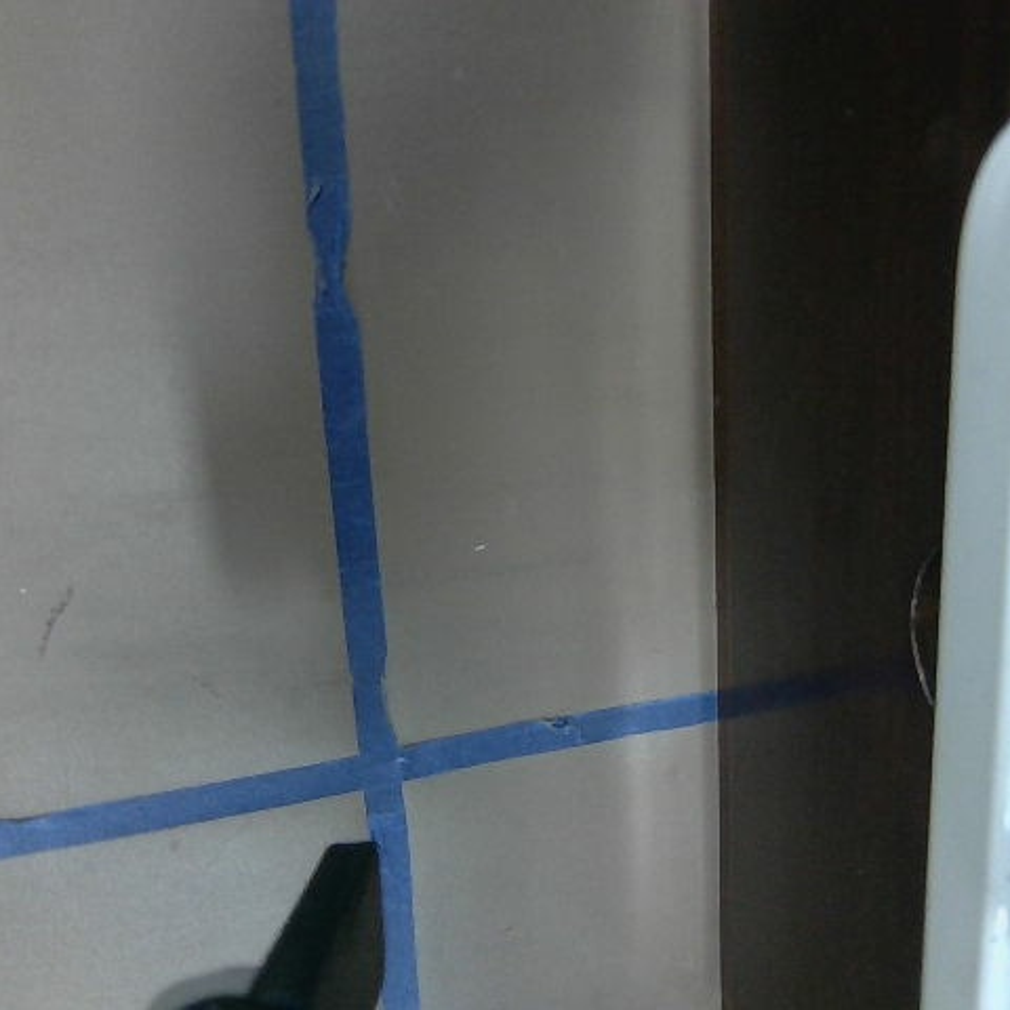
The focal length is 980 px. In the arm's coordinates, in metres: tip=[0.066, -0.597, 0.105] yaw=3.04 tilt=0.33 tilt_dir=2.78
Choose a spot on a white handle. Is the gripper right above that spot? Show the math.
White handle: pixel (994, 592)
Spot straight below the gripper: (514, 646)
Gap right in the image ≈ 0.035 m
Gap up in the image ≈ 0.050 m
Image right, in the arm's axes = (cos(yaw), sin(yaw)) = (cos(3.04), sin(3.04)) = (-0.995, 0.101)
Image up, in the arm's axes = (-sin(yaw), cos(yaw)) = (-0.101, -0.995)
Move = gap right * image right + gap up * image up = 0.035 * (-0.995, 0.101) + 0.050 * (-0.101, -0.995) = (-0.040, -0.046) m
New position = tip + move = (0.066, -0.597) + (-0.040, -0.046) = (0.026, -0.643) m
Length of the move = sqrt((-0.040)^2 + (-0.046)^2) = 0.061 m
Lined up (within 0.02 m)? 0.061 >= 0.02, so no
